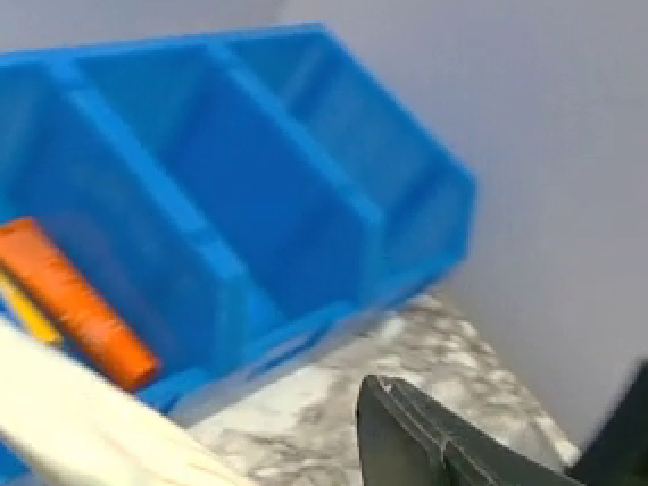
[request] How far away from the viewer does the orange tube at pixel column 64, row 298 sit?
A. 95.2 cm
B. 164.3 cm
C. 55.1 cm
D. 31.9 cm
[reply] C. 55.1 cm
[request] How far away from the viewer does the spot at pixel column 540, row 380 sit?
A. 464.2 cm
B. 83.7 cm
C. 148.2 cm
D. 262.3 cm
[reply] B. 83.7 cm
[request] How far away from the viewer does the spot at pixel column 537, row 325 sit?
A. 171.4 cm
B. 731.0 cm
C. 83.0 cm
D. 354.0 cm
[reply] C. 83.0 cm
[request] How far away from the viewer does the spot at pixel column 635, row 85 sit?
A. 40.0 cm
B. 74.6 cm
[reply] B. 74.6 cm
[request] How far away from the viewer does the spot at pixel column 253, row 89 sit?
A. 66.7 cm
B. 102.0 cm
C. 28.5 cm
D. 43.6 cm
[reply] A. 66.7 cm
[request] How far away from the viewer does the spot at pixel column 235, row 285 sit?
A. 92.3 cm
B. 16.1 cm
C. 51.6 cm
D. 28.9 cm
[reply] C. 51.6 cm
